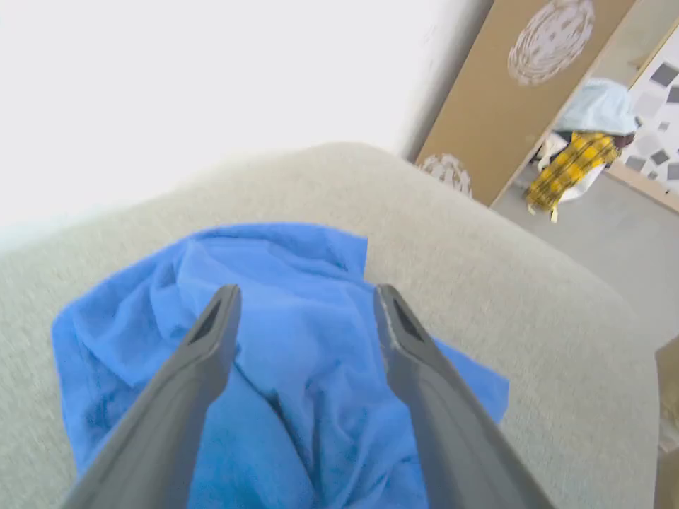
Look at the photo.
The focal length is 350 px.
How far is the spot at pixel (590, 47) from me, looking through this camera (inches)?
27.0 inches from the camera.
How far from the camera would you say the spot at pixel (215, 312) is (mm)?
The depth is 90 millimeters.
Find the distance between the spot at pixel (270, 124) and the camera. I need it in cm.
I'd say 52.1 centimeters.
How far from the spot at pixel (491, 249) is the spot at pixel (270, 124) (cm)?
I get 35.5 centimeters.
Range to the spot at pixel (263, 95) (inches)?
The spot at pixel (263, 95) sits about 18.7 inches away.
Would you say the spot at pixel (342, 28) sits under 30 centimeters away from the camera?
no
